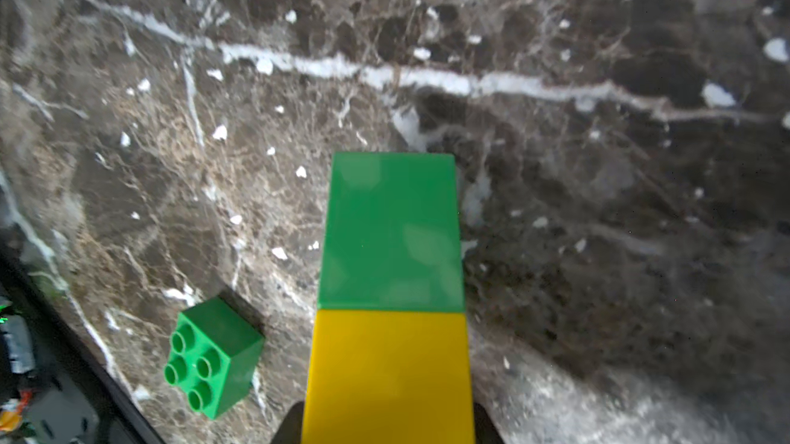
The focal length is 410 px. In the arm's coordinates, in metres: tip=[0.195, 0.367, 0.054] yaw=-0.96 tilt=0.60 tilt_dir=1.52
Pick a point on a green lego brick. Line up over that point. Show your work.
Green lego brick: at (391, 257)
Spot straight below the gripper: (386, 418)
Offset right in the picture ~ 0.000 m
Offset up in the picture ~ 0.035 m
Picture right, in the arm's axes = (cos(yaw), sin(yaw)) = (cos(-0.96), sin(-0.96)) = (0.574, -0.819)
Picture up, in the arm's axes = (-sin(yaw), cos(yaw)) = (0.819, 0.574)
Move = offset right * picture right + offset up * picture up = 0.000 * (0.574, -0.819) + 0.035 * (0.819, 0.574) = (0.029, 0.020) m
New position = tip + move = (0.195, 0.367) + (0.029, 0.020) = (0.224, 0.387) m
Length of the move = sqrt(0.029**2 + 0.020**2) = 0.035 m
Lined up before moving (within 0.02 m)? 0.035 >= 0.02, so no
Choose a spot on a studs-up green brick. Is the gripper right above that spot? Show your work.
Studs-up green brick: at (214, 355)
Spot straight below the gripper: (386, 418)
Offset right in the picture ~ -0.091 m
Offset up in the picture ~ -0.020 m, ignoring height (the point only appears above the landing spot because of the viewpoint)
Picture right, in the arm's axes = (cos(yaw), sin(yaw)) = (cos(-0.96), sin(-0.96)) = (0.574, -0.819)
Picture up, in the arm's axes = (-sin(yaw), cos(yaw)) = (0.819, 0.574)
Move = offset right * picture right + offset up * picture up = -0.091 * (0.574, -0.819) + (-0.020) * (0.819, 0.574) = (-0.069, 0.063) m
New position = tip + move = (0.195, 0.367) + (-0.069, 0.063) = (0.126, 0.430) m
Length of the move = sqrt((-0.069)**2 + 0.063**2) = 0.093 m
Lined up (within 0.02 m)? 0.093 >= 0.02, so no
